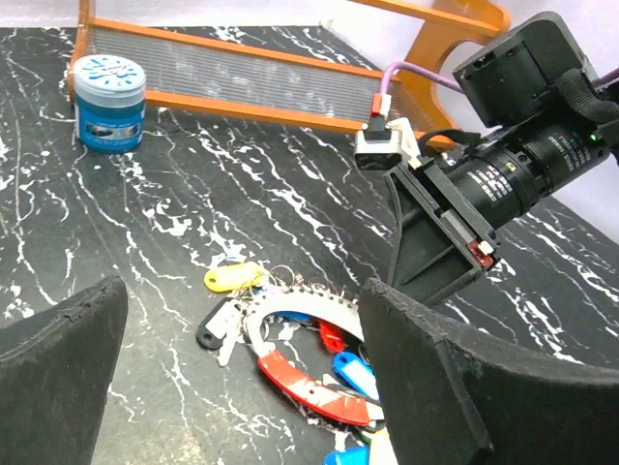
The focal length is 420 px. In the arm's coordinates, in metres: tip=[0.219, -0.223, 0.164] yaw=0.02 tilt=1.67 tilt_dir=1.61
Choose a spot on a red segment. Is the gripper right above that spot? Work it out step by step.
Red segment: pixel (342, 407)
Going straight down, the gripper lands at: (178, 437)
Error right in the picture ≈ 0.105 m
Error up in the picture ≈ 0.024 m
Picture right, in the arm's axes = (cos(yaw), sin(yaw)) = (cos(0.02), sin(0.02)) = (1.000, 0.020)
Picture up, in the arm's axes = (-sin(yaw), cos(yaw)) = (-0.020, 1.000)
Move = error right · picture right + error up · picture up = 0.105 · (1.000, 0.020) + 0.024 · (-0.020, 1.000) = (0.105, 0.026) m
New position = tip + move = (0.219, -0.223) + (0.105, 0.026) = (0.324, -0.197) m
Distance to move = √(0.105² + 0.026²) = 0.108 m
Lined up (within 0.02 m)? 0.108 ≥ 0.02, so no
